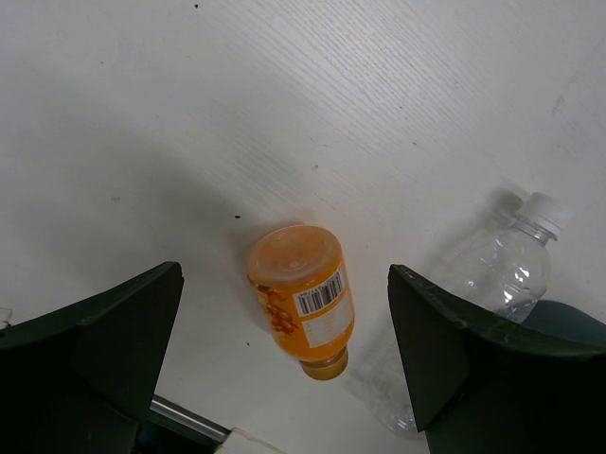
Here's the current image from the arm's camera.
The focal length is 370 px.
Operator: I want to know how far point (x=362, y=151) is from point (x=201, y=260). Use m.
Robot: 0.144
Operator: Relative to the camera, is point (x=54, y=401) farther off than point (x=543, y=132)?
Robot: No
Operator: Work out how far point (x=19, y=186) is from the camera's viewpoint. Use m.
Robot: 0.250
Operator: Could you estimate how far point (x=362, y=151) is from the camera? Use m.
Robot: 0.269
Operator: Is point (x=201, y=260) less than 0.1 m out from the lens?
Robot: No
